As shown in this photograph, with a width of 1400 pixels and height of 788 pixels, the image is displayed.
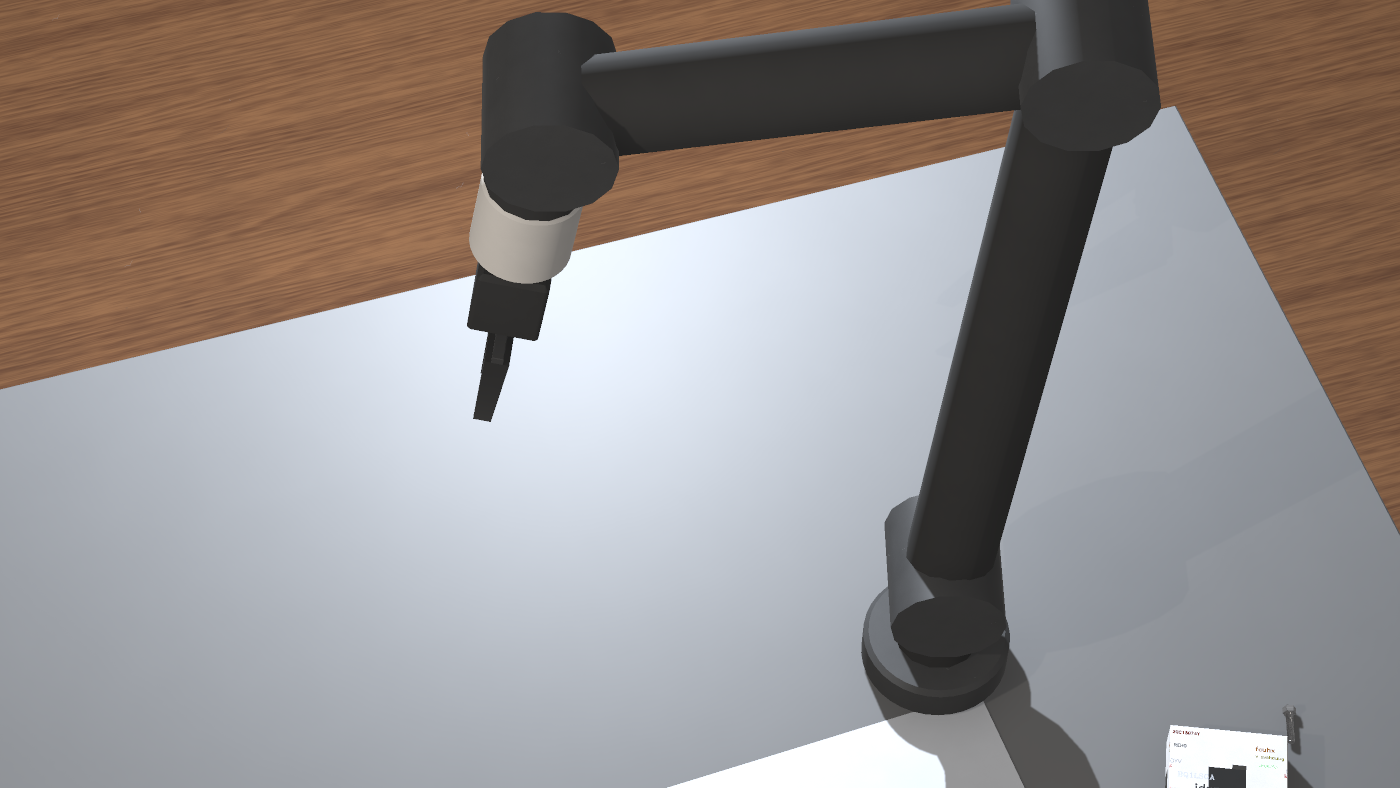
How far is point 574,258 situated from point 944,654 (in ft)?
1.766

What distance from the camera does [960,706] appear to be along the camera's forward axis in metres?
2.846

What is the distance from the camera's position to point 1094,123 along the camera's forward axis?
228.8 centimetres

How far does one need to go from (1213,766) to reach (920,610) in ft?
0.874

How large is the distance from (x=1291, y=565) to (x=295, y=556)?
2.644 feet

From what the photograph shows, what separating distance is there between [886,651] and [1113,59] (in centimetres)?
73.9

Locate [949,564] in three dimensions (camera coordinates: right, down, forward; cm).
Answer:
(18.7, 12.8, 272.3)

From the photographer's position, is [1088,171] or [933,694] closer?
[1088,171]

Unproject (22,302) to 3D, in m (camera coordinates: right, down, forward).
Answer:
(-0.746, -0.101, 4.006)

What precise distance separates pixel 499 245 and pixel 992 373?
36.6 cm

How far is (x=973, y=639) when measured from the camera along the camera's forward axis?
9.123ft

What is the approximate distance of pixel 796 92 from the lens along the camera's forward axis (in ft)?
7.539

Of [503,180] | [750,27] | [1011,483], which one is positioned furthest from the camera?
[750,27]

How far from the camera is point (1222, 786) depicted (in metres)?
2.792

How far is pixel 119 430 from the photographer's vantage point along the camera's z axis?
3001 millimetres

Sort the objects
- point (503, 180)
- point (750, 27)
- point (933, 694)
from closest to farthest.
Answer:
point (503, 180) → point (933, 694) → point (750, 27)

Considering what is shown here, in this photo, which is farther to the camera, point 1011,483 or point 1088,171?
point 1011,483

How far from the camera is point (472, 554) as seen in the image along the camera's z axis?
9.634 ft

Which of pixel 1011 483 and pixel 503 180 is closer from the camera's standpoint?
pixel 503 180

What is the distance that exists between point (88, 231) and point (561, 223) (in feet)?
5.816

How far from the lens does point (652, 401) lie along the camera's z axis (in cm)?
303.0

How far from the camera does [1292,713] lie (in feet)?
9.374

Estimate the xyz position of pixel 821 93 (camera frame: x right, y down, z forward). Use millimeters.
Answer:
(77, -190, 2296)
